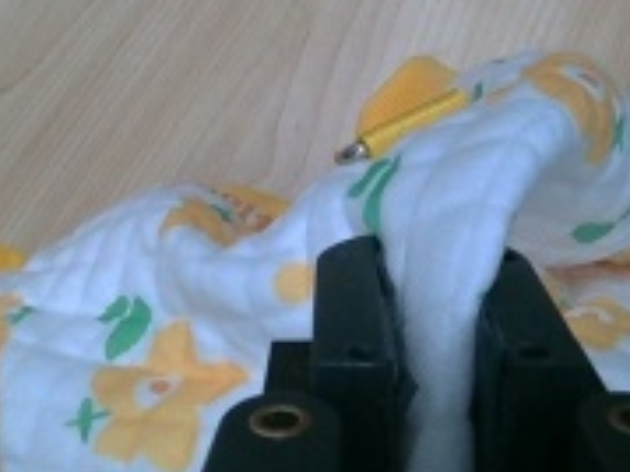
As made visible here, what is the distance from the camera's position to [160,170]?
28.4 cm

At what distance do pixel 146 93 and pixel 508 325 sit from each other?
23.5 centimetres

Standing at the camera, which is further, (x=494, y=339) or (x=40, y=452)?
(x=40, y=452)

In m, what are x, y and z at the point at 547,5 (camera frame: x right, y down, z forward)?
(0.088, -0.087, 0.288)

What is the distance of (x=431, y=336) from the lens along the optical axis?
9.1 cm

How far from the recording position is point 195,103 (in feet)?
0.950

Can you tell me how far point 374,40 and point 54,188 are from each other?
0.431 ft

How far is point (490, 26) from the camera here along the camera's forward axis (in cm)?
28.7

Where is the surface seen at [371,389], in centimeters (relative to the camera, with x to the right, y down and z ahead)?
(0.6, 1.6, 7.8)

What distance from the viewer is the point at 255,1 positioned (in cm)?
29.8

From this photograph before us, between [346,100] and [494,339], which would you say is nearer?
[494,339]

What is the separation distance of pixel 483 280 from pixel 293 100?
203mm

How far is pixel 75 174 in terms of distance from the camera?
28.6cm

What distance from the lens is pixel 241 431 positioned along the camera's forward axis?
7.0cm

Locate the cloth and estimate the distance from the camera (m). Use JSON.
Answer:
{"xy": [473, 188], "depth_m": 0.099}

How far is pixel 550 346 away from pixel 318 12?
23.8cm

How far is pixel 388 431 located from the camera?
0.079m

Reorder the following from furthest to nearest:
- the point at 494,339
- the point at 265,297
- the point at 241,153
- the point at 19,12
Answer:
the point at 19,12, the point at 241,153, the point at 265,297, the point at 494,339
